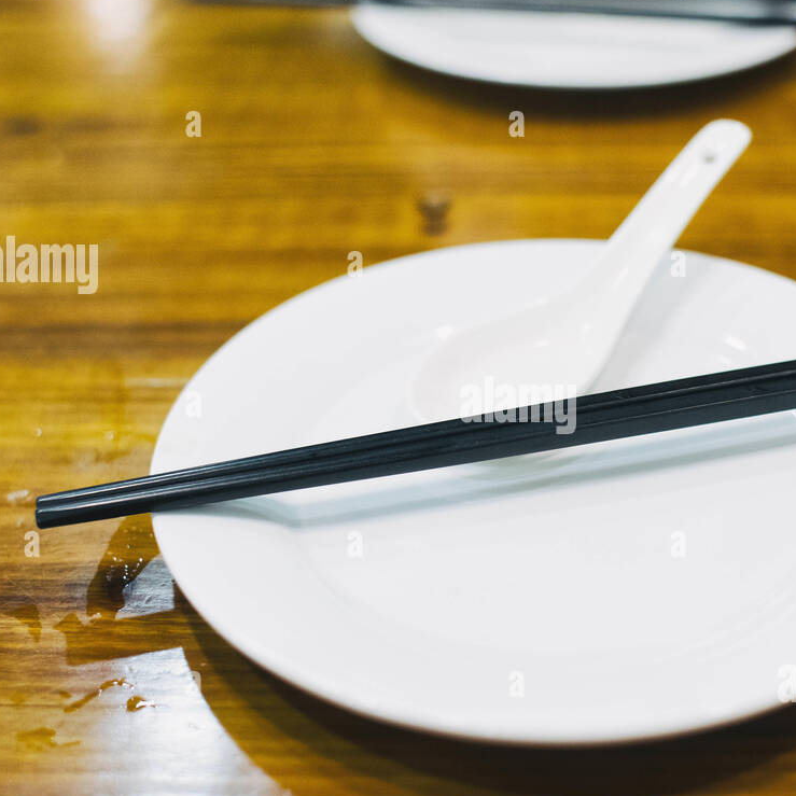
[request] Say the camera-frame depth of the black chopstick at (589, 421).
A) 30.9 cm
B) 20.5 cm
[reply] A)
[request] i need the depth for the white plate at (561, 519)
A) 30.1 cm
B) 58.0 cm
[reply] A)
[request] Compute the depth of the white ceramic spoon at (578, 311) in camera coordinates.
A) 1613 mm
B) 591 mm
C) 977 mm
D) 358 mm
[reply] D)
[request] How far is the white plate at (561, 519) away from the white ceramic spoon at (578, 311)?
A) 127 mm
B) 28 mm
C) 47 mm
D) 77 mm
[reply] D)
